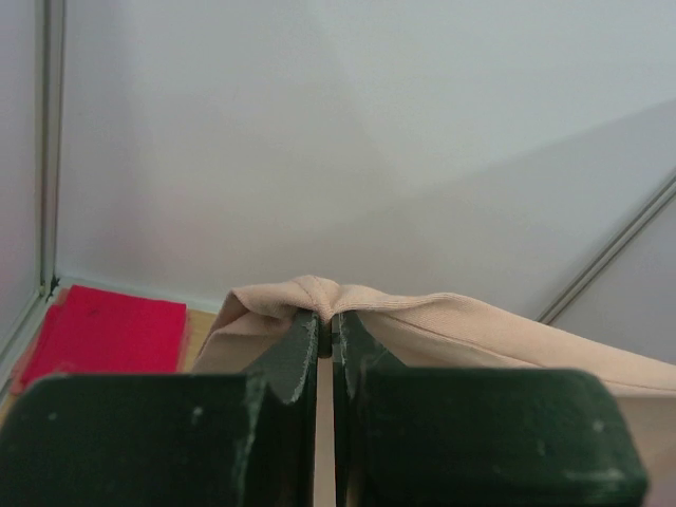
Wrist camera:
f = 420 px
### Depth ordering question: the surface at column 264, row 86 in front of the surface at column 555, row 264 relative to the camera?
Yes

### Less than 8.8 centimetres between the lens and the surface at column 424, row 304?
No

### Estimate the distance from the camera to the surface at column 385, row 352. No need to be exact.
10 centimetres

### Can you measure the surface at column 424, row 304 to the surface at column 311, row 330? No need to be exact.
6 centimetres

### Can you tell if the surface at column 235, row 180 is closer to the camera than the surface at column 311, row 330?
No

### How far from the camera would you say the surface at column 352, row 213 is? No need to be exact.
87 centimetres

